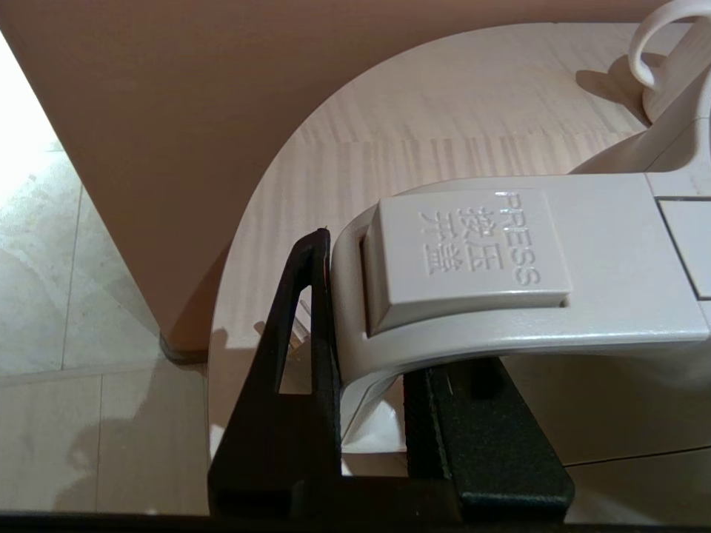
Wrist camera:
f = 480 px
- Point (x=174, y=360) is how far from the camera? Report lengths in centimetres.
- About 98 cm.
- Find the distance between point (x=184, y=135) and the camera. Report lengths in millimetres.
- Point (x=184, y=135) sits about 478 mm away.
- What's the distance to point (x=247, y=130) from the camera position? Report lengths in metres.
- Estimated at 0.49 m.
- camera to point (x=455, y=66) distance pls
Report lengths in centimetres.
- Estimated at 34 cm.
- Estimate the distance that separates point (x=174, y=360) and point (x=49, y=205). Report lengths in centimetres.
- My estimate is 52 cm.
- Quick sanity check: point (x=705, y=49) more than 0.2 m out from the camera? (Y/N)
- Y.
